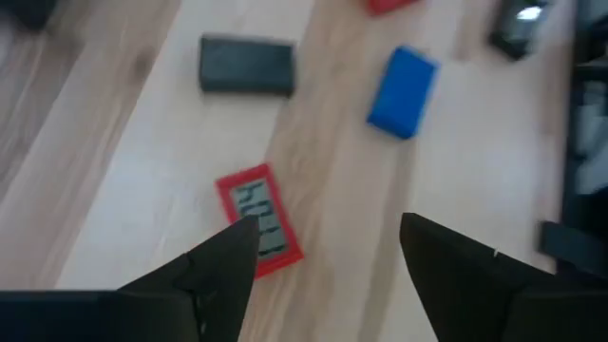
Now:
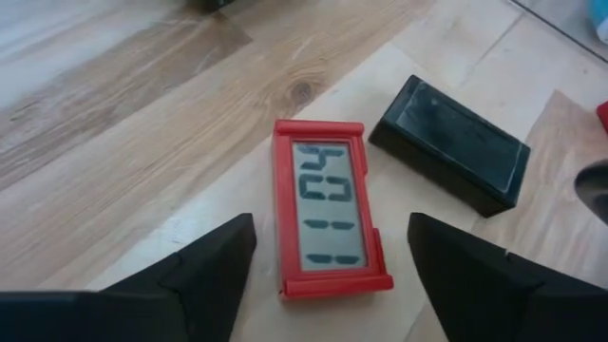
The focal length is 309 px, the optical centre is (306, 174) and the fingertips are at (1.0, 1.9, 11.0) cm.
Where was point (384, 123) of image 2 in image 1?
[204, 79]
